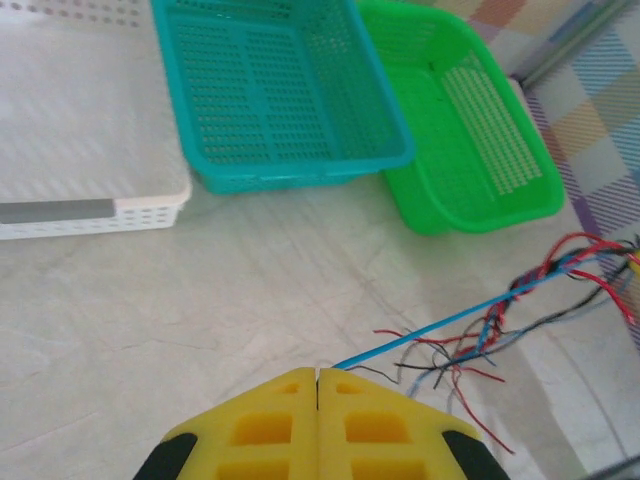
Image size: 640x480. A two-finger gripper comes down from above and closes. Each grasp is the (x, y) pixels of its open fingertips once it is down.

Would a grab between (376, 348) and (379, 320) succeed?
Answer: No

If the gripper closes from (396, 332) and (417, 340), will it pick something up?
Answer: No

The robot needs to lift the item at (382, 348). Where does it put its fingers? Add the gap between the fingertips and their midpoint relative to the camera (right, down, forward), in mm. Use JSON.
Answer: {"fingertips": [[398, 327], [407, 349]], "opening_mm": 28, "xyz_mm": [106, 116, 469]}

